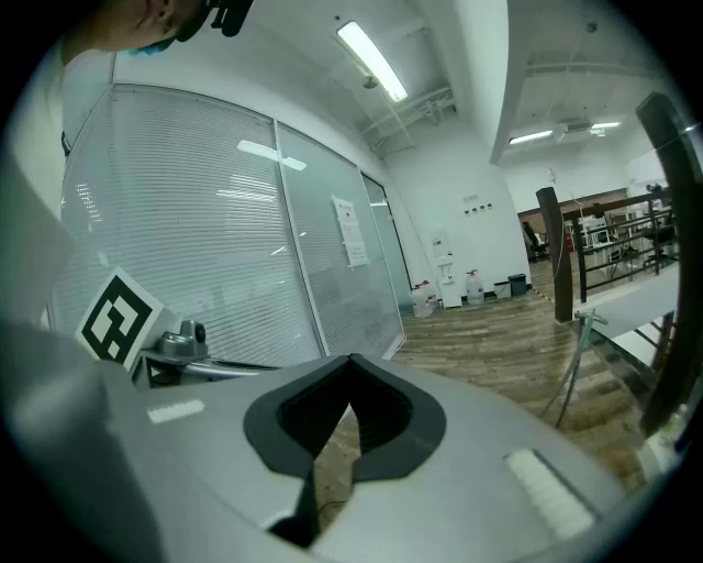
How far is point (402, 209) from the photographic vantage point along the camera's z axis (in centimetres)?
287.3

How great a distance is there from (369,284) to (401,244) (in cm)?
159.6

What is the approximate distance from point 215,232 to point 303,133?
1272mm

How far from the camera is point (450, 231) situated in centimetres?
251.5

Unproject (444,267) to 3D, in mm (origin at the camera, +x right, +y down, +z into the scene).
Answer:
(1476, -108, 2475)

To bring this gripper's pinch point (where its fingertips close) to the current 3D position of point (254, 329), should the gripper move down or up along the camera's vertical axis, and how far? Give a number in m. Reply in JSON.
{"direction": "down", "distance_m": 0.223}

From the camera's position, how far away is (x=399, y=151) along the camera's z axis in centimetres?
272.9

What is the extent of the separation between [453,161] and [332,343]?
3269 mm

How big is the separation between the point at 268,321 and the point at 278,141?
1.30 m

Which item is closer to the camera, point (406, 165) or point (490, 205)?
point (490, 205)

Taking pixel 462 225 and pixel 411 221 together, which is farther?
pixel 411 221

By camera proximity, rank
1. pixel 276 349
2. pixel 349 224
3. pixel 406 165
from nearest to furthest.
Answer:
pixel 276 349 → pixel 349 224 → pixel 406 165

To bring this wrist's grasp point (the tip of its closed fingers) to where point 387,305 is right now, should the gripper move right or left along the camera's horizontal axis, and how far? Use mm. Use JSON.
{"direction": "right", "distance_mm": 408}

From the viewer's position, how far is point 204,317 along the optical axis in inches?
22.88

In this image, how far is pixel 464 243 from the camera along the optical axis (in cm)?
242.2

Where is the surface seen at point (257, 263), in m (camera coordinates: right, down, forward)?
(-0.511, -0.060, 0.828)

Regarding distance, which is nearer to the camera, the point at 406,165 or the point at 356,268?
the point at 356,268

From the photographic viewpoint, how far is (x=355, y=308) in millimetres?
1405

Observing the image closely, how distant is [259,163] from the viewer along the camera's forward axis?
2.945 ft

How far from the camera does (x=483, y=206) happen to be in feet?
7.07

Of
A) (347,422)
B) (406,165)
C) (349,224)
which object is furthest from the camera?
(406,165)

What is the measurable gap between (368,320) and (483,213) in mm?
2496

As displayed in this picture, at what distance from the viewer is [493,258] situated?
2190mm

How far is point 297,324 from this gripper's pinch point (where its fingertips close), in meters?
0.94

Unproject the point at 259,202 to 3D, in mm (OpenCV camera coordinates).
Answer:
(-554, -429, 880)

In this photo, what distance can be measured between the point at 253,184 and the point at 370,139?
9.132 ft

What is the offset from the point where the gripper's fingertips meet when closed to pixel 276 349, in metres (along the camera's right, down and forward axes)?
(-0.405, 0.352, 0.708)
